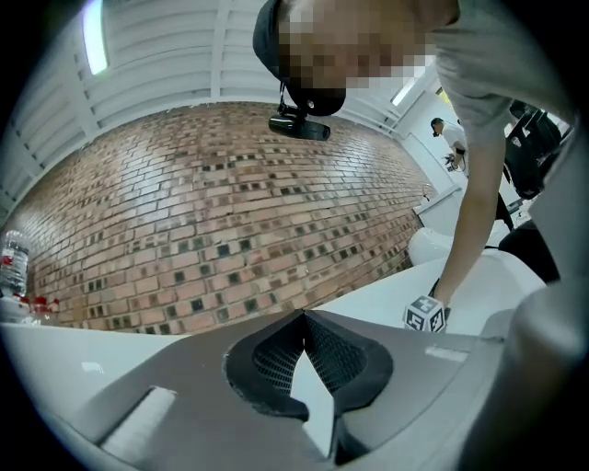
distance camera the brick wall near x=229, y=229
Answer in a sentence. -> The brick wall near x=229, y=229 sits 56.4 cm from the camera.
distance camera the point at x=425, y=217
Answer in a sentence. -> The point at x=425, y=217 sits 107.0 cm from the camera.
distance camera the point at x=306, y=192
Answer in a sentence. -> The point at x=306, y=192 sits 77.0 cm from the camera.
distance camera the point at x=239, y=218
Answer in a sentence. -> The point at x=239, y=218 sits 59.5 cm from the camera.
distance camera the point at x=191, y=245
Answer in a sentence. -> The point at x=191, y=245 sits 49.1 cm from the camera.
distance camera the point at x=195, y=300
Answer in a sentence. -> The point at x=195, y=300 sits 42.5 cm from the camera.
